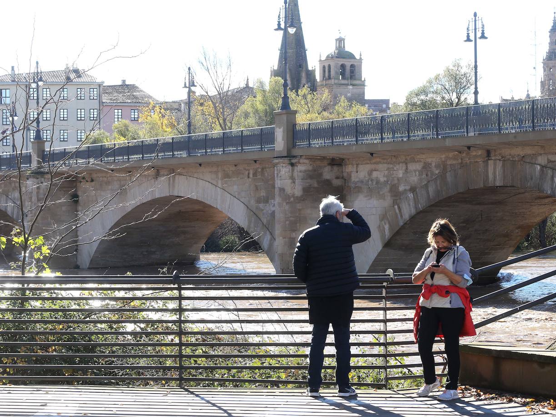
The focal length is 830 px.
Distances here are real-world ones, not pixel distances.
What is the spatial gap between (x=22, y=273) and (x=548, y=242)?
36.9m

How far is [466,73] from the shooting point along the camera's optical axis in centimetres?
5719

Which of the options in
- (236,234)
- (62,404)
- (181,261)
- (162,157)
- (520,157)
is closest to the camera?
(62,404)

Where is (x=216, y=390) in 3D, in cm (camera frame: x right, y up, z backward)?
(-48, -141, -645)

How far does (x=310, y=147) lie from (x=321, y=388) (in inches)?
580

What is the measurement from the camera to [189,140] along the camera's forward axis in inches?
1076

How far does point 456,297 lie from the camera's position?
6.01 meters

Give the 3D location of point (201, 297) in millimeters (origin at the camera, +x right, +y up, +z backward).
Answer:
(-621, -727, -6756)

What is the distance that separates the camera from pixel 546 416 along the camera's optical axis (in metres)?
5.47

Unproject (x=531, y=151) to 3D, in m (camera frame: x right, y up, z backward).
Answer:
(5.31, 1.19, -17.43)

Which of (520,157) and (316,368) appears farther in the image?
(520,157)

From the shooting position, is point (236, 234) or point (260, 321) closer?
point (260, 321)

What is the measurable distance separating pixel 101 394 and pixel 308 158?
1601 cm

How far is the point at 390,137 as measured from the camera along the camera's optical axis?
19913mm

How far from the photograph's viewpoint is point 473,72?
59597 mm

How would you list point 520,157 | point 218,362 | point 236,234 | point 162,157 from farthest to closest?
point 236,234 → point 162,157 → point 520,157 → point 218,362

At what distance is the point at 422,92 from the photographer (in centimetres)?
5890

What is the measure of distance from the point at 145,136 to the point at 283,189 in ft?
134

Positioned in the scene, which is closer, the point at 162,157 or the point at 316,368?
the point at 316,368

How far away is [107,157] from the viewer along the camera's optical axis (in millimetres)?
32452

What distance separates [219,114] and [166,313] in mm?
51783

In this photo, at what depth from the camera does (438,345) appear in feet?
38.6

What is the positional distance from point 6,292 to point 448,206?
13.9 m
